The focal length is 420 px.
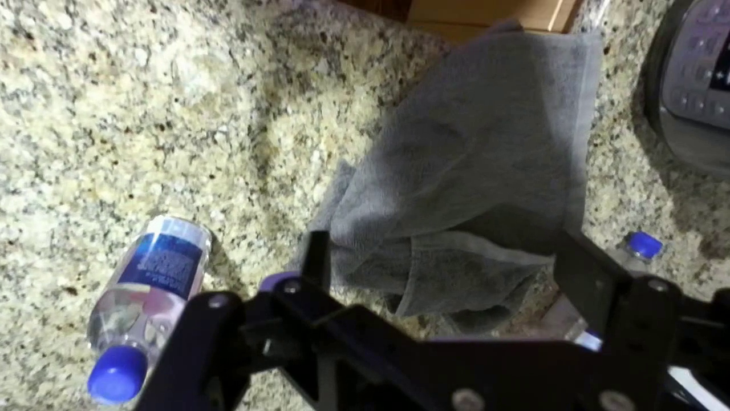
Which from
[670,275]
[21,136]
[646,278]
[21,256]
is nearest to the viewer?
[646,278]

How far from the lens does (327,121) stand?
0.391 meters

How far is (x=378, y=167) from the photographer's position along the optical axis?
37.4cm

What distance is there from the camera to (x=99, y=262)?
0.406 metres

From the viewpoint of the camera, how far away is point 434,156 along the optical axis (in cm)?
38.3

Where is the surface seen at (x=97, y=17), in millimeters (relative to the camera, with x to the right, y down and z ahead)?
(-210, -146, 324)

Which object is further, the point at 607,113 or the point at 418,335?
the point at 418,335

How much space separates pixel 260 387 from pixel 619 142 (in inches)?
19.87

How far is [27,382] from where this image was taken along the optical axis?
443mm

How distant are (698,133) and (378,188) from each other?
294mm

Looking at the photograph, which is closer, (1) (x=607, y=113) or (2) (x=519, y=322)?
(1) (x=607, y=113)

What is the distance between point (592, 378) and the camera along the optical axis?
0.242 feet

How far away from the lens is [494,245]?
450 mm

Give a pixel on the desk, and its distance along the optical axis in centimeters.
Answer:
(170, 125), 36.6 centimeters

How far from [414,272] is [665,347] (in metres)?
0.349

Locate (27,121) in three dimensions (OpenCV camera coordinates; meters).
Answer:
(-0.279, -0.070, 0.344)

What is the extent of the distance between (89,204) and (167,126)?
0.345 feet

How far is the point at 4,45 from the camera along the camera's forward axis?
319 millimetres
